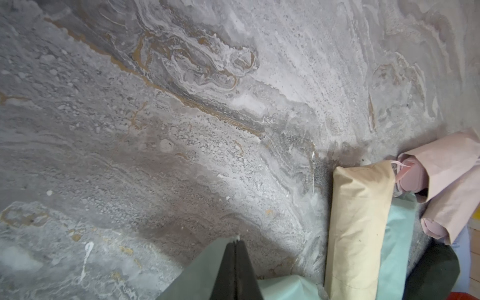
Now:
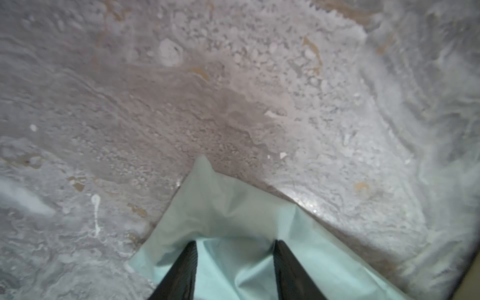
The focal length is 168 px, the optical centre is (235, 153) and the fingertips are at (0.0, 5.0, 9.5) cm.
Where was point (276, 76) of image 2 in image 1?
[222, 157]
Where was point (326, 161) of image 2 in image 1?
[250, 199]
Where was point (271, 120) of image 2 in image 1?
[221, 179]
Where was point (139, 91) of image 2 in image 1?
[143, 166]
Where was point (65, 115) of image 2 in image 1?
[83, 182]
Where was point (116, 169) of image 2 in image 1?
[114, 218]
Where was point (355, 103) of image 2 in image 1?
[260, 169]
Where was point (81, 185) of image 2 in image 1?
[79, 235]
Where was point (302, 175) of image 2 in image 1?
[238, 208]
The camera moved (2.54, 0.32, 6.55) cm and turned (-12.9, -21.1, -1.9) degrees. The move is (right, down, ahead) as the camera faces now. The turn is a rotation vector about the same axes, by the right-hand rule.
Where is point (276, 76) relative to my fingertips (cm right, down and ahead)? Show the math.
Match in image 1: (222, 157)
Lens distortion: small, but non-square pixels can throw off triangulation
Depth ≈ 7.7 cm
Right of the camera ≈ 1.9 cm
Down from the camera ≈ -3.3 cm
Offset = (right, down, depth) - fingertips = (1.9, -3.3, 7.7) - (0.0, 5.0, 9.5) = (1.9, -8.3, -1.8) cm
Is that point where the fingertips would close? no
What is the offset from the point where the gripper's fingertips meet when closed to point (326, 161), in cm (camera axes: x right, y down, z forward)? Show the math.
Match in image 1: (250, 199)
Lens distortion: small
Corrected for the turn = (250, 199) rotated by (12.9, 21.1, 1.9) degrees = (315, 164)
Parallax in x = 315 - 326 = -11 px
Pixels from centre = 315 - 235 = 80 px
Depth = (focal length · move right - pixels from centre · move ahead) / parallax = (168 · 2.54 - 80 · 6.55) / (-11) = (426.72 - 524) / (-11) = -97.28 / (-11) = 8.8 cm
Right of the camera = (x - centre x) · depth / focal length = (326 - 235) · 8.8 / 168 = 4.8 cm
Down from the camera = (y - centre y) · depth / focal length = (161 - 153) · 8.8 / 168 = 0.4 cm
Offset = (right, down, depth) - fingertips = (4.8, 0.4, 8.8) - (0.0, 5.0, 9.5) = (4.8, -4.6, -0.7) cm
Is that point where the fingertips would close? no
